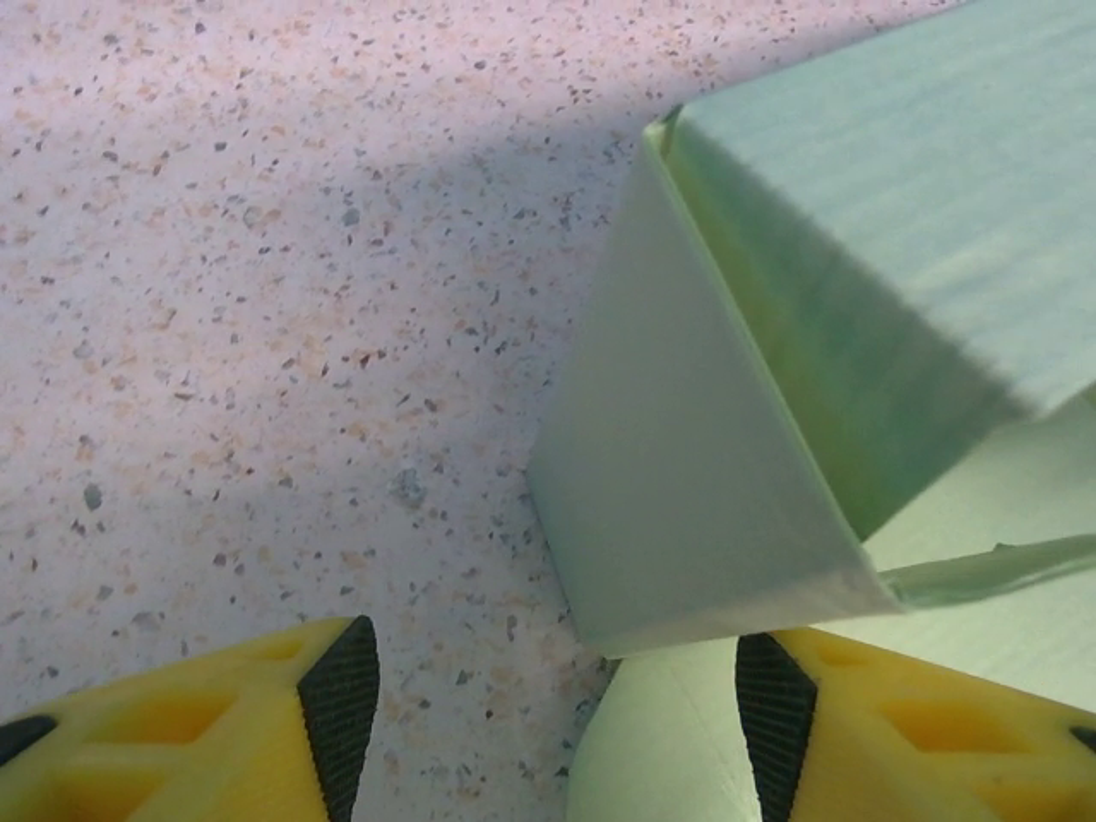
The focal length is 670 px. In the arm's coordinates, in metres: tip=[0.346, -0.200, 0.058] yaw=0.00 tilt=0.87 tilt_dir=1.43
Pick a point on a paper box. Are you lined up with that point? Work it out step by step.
Paper box: pixel (819, 401)
Where the gripper would land if it went straight down: (520, 663)
Gap right in the picture ≈ 0.015 m
Gap up in the picture ≈ 0.019 m
Picture right, in the arm's axes = (cos(yaw), sin(yaw)) = (cos(0.00), sin(0.00)) = (1.000, 0.000)
Picture up, in the arm's axes = (-sin(yaw), cos(yaw)) = (0.000, 1.000)
Move = gap right · picture right + gap up · picture up = 0.015 · (1.000, 0.000) + 0.019 · (0.000, 1.000) = (0.015, 0.019) m
New position = tip + move = (0.346, -0.200) + (0.015, 0.019) = (0.361, -0.181) m
Distance to move = √(0.015² + 0.019²) = 0.024 m
Lined up (within 0.02 m)? 0.024 ≥ 0.02, so no
